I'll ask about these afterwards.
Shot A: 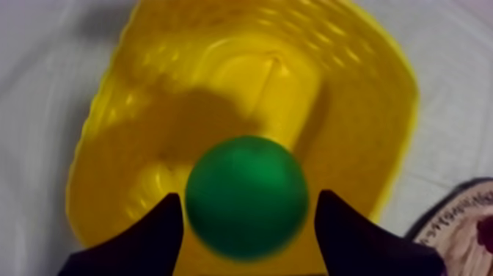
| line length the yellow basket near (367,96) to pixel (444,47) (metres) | 0.188 |
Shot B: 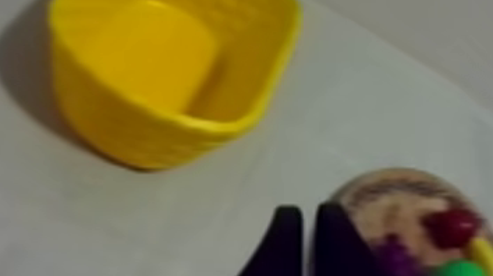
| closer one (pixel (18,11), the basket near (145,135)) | basket near (145,135) |
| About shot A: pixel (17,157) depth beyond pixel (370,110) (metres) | 0.057 |
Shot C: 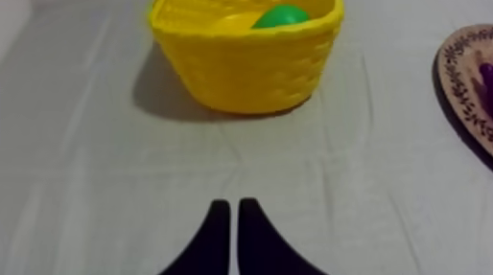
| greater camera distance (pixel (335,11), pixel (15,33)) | pixel (15,33) |
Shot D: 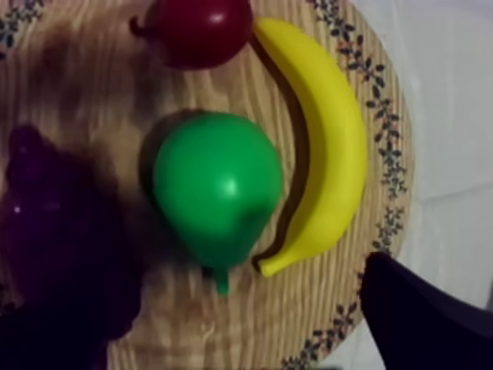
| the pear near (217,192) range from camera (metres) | 0.171 |
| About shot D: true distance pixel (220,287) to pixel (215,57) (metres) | 0.130 |
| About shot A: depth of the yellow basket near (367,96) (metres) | 0.204 |
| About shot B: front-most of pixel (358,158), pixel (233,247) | pixel (233,247) |
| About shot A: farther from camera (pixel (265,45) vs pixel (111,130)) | pixel (265,45) |
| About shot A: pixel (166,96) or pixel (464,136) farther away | pixel (464,136) |
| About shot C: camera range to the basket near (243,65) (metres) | 0.328 |
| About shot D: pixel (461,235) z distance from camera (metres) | 0.319 |
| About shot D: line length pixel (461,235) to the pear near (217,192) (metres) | 0.267 |
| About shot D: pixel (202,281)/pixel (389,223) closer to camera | pixel (202,281) |
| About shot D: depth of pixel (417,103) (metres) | 0.284 |
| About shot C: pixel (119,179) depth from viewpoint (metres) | 0.346 |
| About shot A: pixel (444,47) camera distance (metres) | 0.277 |
